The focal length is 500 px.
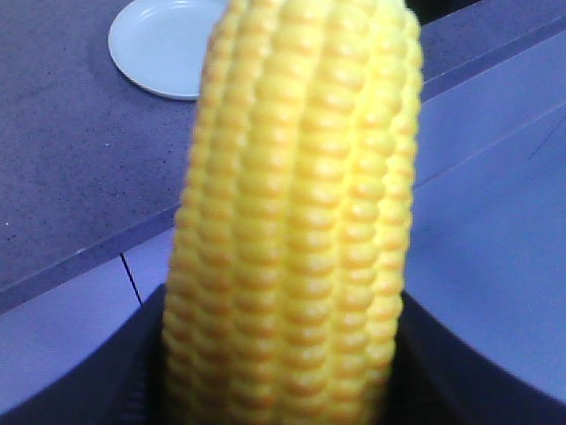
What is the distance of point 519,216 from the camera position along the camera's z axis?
63.13 inches

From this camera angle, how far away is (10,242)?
1.603 ft

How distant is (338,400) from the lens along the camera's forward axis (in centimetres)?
9.3

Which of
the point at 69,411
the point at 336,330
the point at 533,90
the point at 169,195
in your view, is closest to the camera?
the point at 69,411

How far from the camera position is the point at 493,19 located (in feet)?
2.38

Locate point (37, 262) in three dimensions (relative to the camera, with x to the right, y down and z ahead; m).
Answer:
(-0.237, 0.048, 0.481)

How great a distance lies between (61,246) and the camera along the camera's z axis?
19.33 inches

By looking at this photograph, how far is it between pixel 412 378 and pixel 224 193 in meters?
0.05

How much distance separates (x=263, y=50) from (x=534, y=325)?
1.55 m

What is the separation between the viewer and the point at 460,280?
1473mm

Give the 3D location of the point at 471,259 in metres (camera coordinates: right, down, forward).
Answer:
(0.558, 0.137, 1.512)

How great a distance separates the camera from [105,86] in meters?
0.60

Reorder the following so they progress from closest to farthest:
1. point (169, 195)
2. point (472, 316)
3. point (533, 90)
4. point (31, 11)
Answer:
1. point (169, 195)
2. point (31, 11)
3. point (533, 90)
4. point (472, 316)

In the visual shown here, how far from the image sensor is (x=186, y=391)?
0.314ft

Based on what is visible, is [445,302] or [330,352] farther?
[445,302]

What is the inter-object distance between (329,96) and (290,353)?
1.79 inches

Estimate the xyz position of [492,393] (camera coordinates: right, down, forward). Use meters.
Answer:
(0.031, 0.026, 0.076)

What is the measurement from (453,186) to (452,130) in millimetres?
402

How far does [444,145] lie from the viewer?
36.65 inches

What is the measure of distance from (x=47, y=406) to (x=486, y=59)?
0.75 m

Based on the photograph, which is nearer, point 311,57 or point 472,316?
point 311,57

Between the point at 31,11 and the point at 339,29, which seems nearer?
the point at 339,29

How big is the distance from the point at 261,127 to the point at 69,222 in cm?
47.1
